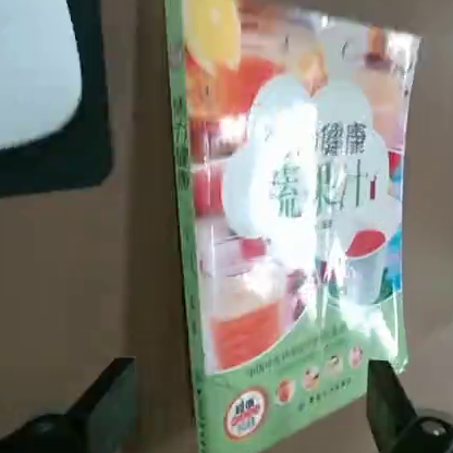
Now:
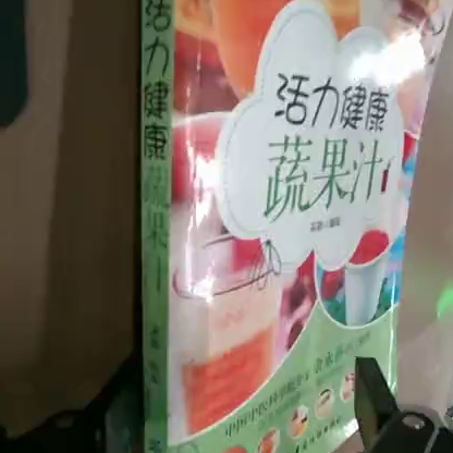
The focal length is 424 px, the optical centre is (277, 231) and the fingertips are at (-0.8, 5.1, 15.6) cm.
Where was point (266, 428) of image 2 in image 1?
[282, 377]
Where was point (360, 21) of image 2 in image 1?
[329, 79]
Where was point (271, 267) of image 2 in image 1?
[273, 258]
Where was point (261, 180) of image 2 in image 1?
[258, 197]
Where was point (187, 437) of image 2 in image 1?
[219, 371]
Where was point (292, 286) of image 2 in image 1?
[294, 273]
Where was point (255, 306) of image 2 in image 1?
[263, 285]
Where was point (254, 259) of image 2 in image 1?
[258, 252]
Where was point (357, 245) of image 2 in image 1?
[351, 241]
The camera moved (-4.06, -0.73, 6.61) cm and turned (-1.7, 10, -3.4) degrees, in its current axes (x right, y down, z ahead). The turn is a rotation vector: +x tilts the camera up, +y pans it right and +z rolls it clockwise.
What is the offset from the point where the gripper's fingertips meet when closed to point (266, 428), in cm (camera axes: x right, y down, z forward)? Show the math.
Match in image 1: (282, 377)
Lens distortion: small
Without the rotation = (282, 377) rotated by (1.7, -10, 3.4) degrees = (199, 363)
Shift in x = 199 − 266 = -67 px
Pixels from centre = 199 − 277 = -78 px
Depth = (focal length × move right − pixels from centre × move ahead) / shift = (424 × (-4.06) − (-78) × 6.61) / (-67) = (-1721.44 − (-515.58)) / (-67) = -1205.86 / (-67) = 18.0 cm
Right of the camera = (x − centre x) × depth / focal length = (266 − 277) × 18.0 / 424 = -0.5 cm
Down from the camera = (y − centre y) × depth / focal length = (428 − 231) × 18.0 / 424 = 8.4 cm
Offset = (right, down, depth) − fingertips = (-0.5, 8.4, 18.0) − (-0.8, 5.1, 15.6) = (0.3, 3.3, 2.4) cm
Is that point where the fingertips would close? no
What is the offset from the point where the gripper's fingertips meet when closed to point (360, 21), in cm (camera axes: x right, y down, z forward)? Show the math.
Match in image 1: (329, 79)
Lens distortion: small
Without the rotation = (329, 79) rotated by (1.7, -10, 3.4) degrees = (264, 67)
Shift in x = 264 − 360 = -96 px
Pixels from centre = 264 − 277 = -13 px
Depth = (focal length × move right − pixels from centre × move ahead) / shift = (424 × (-4.06) − (-13) × 6.61) / (-96) = (-1721.44 − (-85.93)) / (-96) = -1635.51 / (-96) = 17.0 cm
Right of the camera = (x − centre x) × depth / focal length = (360 − 277) × 17.0 / 424 = 3.3 cm
Down from the camera = (y − centre y) × depth / focal length = (21 − 231) × 17.0 / 424 = -8.4 cm
Offset = (right, down, depth) − fingertips = (3.3, -8.4, 17.0) − (-0.8, 5.1, 15.6) = (4.1, -13.5, 1.4) cm
Is that point where the fingertips would close? no
